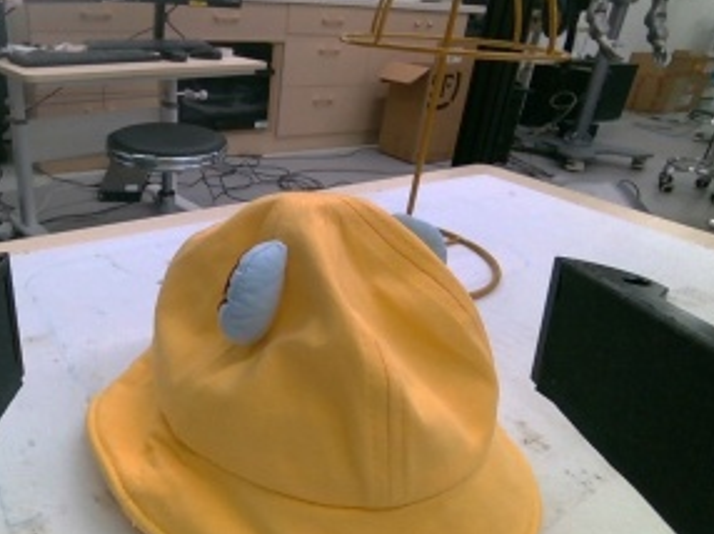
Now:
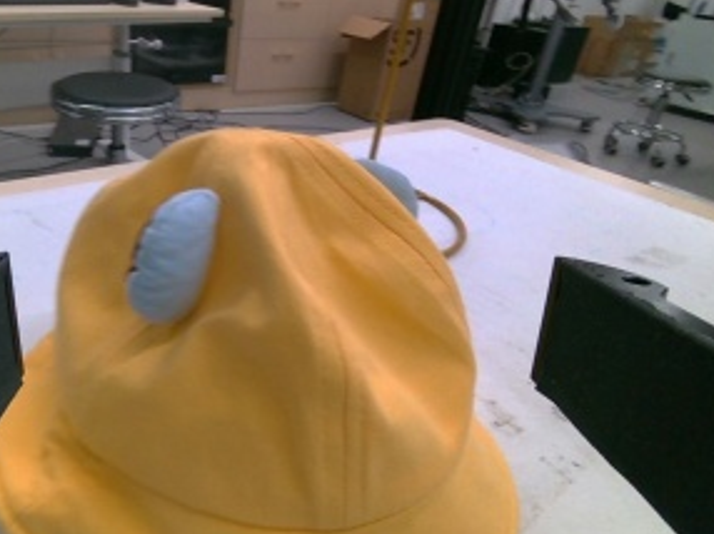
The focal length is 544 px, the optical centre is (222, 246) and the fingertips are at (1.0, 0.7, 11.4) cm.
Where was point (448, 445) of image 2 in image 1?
[474, 445]
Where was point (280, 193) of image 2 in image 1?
[334, 243]
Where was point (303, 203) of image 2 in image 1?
[352, 251]
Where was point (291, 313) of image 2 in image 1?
[345, 336]
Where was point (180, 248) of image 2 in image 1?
[260, 285]
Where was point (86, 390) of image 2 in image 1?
[182, 397]
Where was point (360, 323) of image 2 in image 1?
[399, 344]
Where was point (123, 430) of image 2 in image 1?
[214, 427]
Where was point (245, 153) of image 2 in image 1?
[306, 213]
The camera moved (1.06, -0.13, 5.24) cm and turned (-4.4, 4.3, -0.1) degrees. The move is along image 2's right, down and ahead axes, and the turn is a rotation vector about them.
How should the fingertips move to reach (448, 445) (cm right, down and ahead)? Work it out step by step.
Match in image 1: (474, 445)
Lens distortion: small
With the camera's turn undone = (474, 445) rotated by (4.4, -4.3, 0.1) degrees = (420, 394)
Parallax in y = 394 − 445 = -51 px
Pixels from centre = 394 − 246 = 148 px
Depth = (focal length × move down − pixels from centre × move ahead) ÷ parallax = (544 × (-0.13) − 148 × 5.24) ÷ (-51) = (-70.72 − 775.52) ÷ (-51) = -846.24 ÷ (-51) = 16.6 cm
Right of the camera = (x − centre x) × depth ÷ focal length = (448 − 222) × 16.6 ÷ 544 = 6.9 cm
Down from the camera = (y − centre y) × depth ÷ focal length = (445 − 246) × 16.6 ÷ 544 = 6.1 cm
Offset = (right, down, depth) − fingertips = (6.9, 6.1, 16.6) − (1.0, 0.7, 11.4) = (5.9, 5.4, 5.2) cm
Between the fingers? no
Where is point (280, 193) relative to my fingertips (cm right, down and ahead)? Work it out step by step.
Match in image 1: (334, 243)
Lens distortion: small
With the camera's turn undone = (334, 243) rotated by (4.4, -4.3, 0.1) degrees = (292, 202)
Parallax in x = 292 − 280 = 12 px
Pixels from centre = 292 − 222 = 70 px
Depth = (focal length × move right − pixels from centre × move ahead) ÷ parallax = (544 × 1.06 − 70 × 5.24) ÷ 12 = (576.64 − 366.8) ÷ 12 = 209.84 ÷ 12 = 17.5 cm
Right of the camera = (x − centre x) × depth ÷ focal length = (280 − 222) × 17.5 ÷ 544 = 1.9 cm
Down from the camera = (y − centre y) × depth ÷ focal length = (193 − 246) × 17.5 ÷ 544 = -1.7 cm
Offset = (right, down, depth) − fingertips = (1.9, -1.7, 17.5) − (1.0, 0.7, 11.4) = (0.9, -2.4, 6.1) cm
Between the fingers? no
